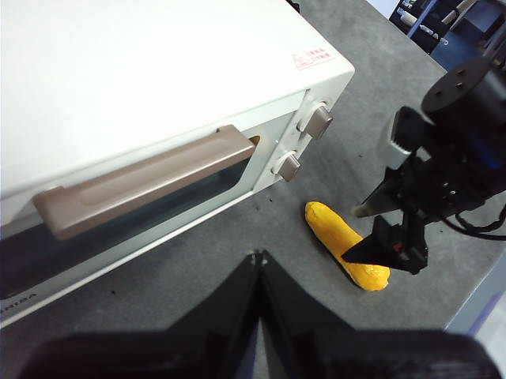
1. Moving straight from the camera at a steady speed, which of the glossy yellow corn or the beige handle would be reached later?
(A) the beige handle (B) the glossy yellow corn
B
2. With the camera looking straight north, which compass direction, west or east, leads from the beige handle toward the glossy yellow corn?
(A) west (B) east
B
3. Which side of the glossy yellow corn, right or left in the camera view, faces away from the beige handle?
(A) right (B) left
A
